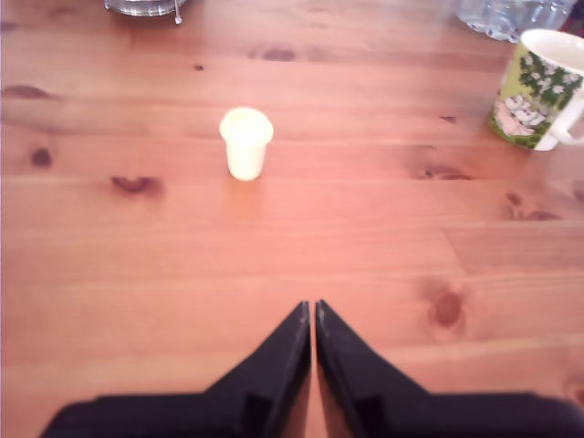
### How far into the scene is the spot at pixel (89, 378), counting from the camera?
Approximately 20.0 cm.

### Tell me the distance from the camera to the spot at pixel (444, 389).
Maybe 21.6 cm.

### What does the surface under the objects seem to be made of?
It seems to be made of wood, with visible grain and knots.

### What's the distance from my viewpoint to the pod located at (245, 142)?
I'd say 27.9 cm.

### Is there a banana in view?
No, there isn't one.

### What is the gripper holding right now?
It isn't holding anything, as nothing is between its fingers.

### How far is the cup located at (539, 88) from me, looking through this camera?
Roughly 35.3 cm from the viewpoint.

